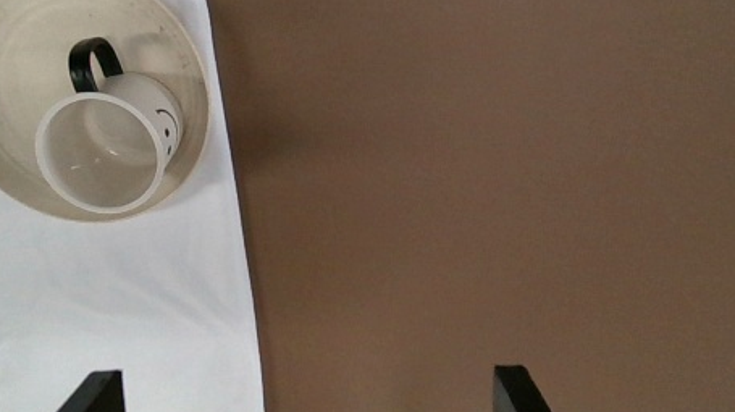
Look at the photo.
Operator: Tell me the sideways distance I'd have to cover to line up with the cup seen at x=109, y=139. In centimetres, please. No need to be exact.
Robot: Left by 20 cm
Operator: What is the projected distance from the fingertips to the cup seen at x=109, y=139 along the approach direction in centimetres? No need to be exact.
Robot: 39 cm
